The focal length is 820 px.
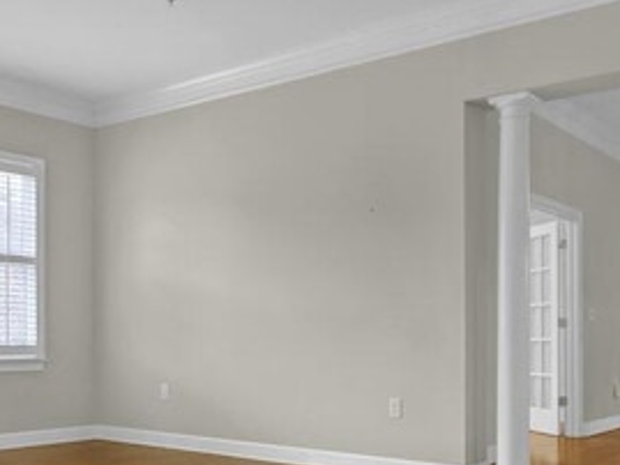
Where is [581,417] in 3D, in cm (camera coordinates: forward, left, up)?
(742, -241, -166)

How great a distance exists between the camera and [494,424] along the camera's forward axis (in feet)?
17.5

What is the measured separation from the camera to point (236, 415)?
6.11 meters

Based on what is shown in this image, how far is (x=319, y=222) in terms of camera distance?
19.1 feet

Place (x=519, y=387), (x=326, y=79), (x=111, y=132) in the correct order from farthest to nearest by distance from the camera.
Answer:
(x=111, y=132) > (x=326, y=79) > (x=519, y=387)

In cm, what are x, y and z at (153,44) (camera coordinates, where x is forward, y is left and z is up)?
(579, 108, 127)

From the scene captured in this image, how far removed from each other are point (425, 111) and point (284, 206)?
1.23m

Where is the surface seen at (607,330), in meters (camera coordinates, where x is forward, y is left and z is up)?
(8.05, -2.81, -0.96)

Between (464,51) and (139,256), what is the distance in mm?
3132

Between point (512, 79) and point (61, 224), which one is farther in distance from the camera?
point (61, 224)

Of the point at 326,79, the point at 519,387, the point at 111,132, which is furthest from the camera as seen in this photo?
the point at 111,132

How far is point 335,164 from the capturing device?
19.0ft

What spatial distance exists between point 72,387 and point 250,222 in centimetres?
221

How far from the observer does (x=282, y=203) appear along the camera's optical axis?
6029mm

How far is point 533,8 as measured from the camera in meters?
4.97

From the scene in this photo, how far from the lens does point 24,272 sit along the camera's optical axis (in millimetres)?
6585

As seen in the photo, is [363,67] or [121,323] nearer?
[363,67]

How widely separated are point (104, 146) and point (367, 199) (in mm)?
2774

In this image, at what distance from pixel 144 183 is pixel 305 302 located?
6.42ft

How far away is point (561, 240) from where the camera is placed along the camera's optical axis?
297 inches

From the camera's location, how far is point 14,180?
6.59m

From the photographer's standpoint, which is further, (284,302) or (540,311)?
(540,311)

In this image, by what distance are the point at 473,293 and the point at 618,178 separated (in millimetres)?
4120
